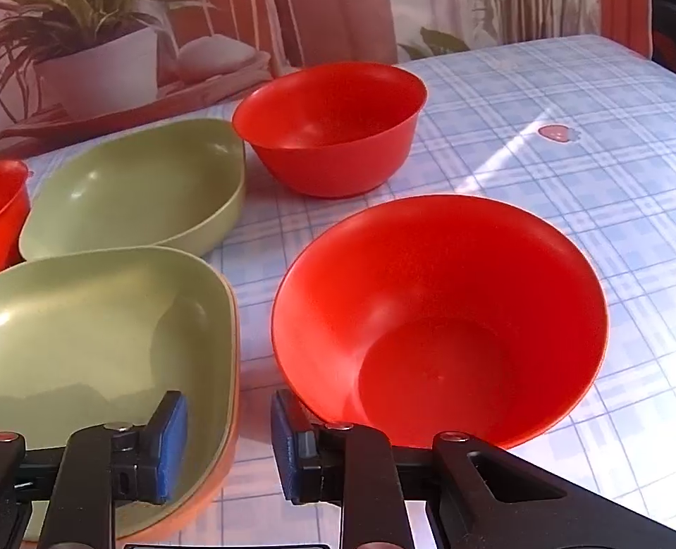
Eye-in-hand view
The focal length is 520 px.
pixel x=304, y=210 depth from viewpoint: 312 millimetres
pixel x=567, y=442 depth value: 185 millimetres
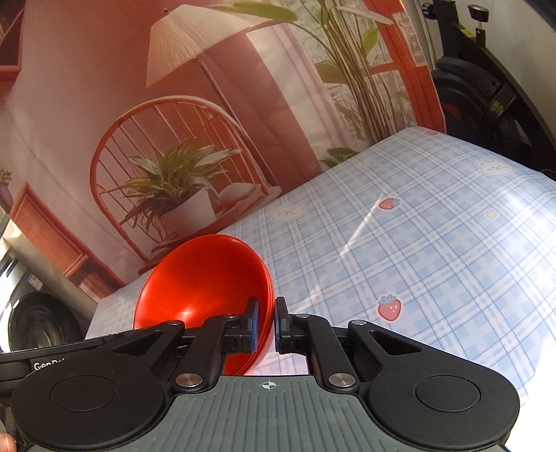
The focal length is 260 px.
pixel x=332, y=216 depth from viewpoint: 378 millimetres
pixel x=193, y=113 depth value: 483 millimetres
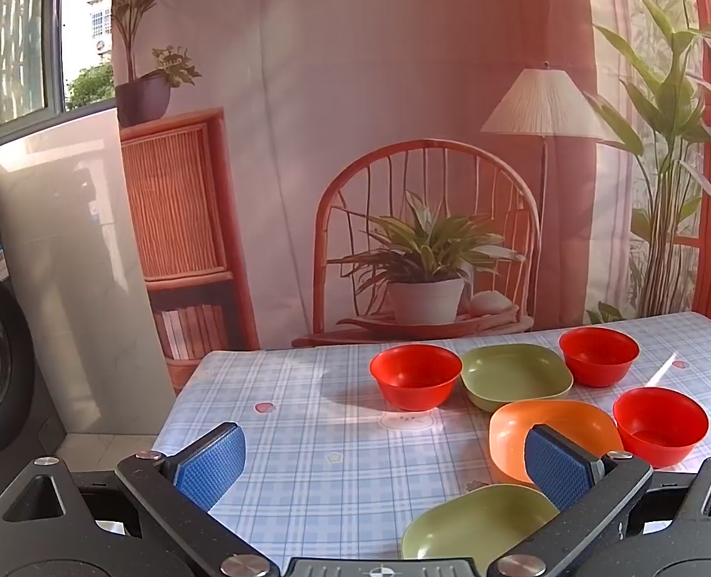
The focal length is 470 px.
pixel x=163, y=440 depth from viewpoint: 553 millimetres
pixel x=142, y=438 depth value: 1386 millimetres
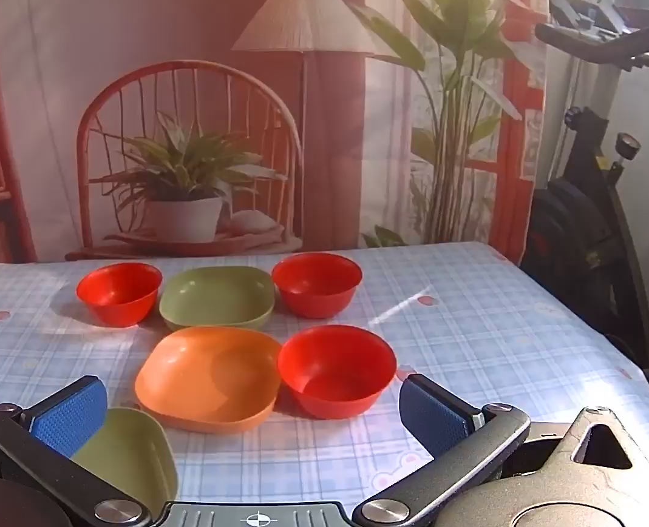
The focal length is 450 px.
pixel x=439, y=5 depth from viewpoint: 706 millimetres
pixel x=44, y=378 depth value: 448 millimetres
